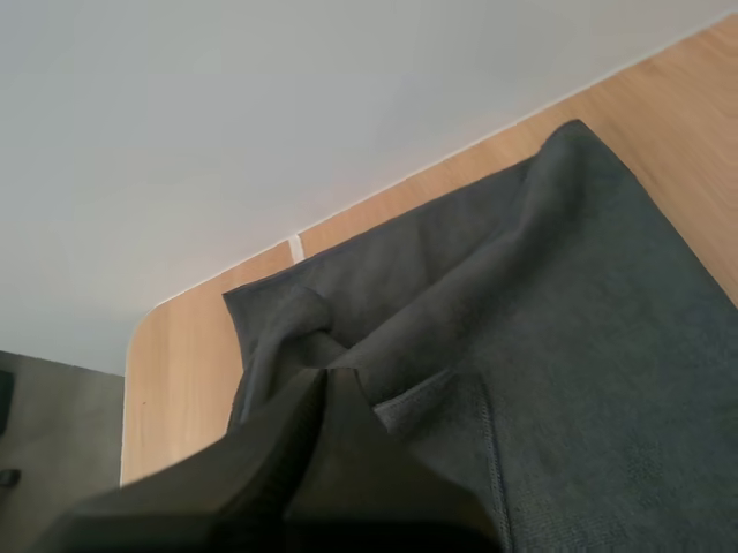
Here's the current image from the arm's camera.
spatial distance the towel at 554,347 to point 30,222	402 mm
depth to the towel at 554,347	303 mm
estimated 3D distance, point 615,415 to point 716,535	70 mm
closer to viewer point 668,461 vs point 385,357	Point 668,461
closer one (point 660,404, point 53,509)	Point 660,404
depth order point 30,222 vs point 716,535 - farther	Point 30,222
